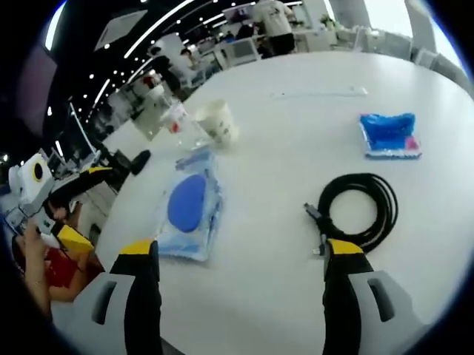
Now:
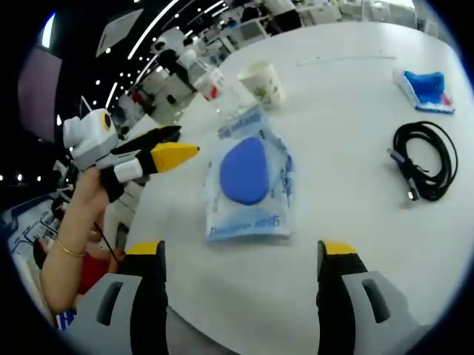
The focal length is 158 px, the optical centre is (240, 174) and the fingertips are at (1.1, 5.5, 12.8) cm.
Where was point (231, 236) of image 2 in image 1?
[167, 254]
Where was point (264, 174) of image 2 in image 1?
[199, 209]
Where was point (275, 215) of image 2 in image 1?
[197, 244]
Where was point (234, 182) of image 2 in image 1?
[177, 211]
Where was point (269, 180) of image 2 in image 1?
[202, 215]
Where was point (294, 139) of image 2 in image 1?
[234, 180]
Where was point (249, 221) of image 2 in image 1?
[182, 245]
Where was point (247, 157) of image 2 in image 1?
[191, 191]
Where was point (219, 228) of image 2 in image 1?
[161, 246]
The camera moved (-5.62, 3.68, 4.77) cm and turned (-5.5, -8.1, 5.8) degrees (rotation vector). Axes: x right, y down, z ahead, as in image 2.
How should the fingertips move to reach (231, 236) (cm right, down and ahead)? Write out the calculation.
In image 1: (167, 254)
Lens distortion: too large to triangulate
Estimated depth ≈ 16.0 cm
Right of the camera ≈ -0.9 cm
Down from the camera ≈ 6.7 cm
From the fingertips = (right, down, depth) - fingertips = (-0.9, 6.7, 16.0) - (1.1, 5.5, 12.8) = (-2.0, 1.2, 3.2) cm
Between the fingers? no
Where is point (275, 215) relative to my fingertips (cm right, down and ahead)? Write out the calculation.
In image 1: (197, 244)
Lens distortion: too large to triangulate
Estimated depth ≈ 15.8 cm
Right of the camera ≈ 3.6 cm
Down from the camera ≈ 4.3 cm
From the fingertips = (right, down, depth) - fingertips = (3.6, 4.3, 15.8) - (1.1, 5.5, 12.8) = (2.5, -1.2, 3.0) cm
Between the fingers? no
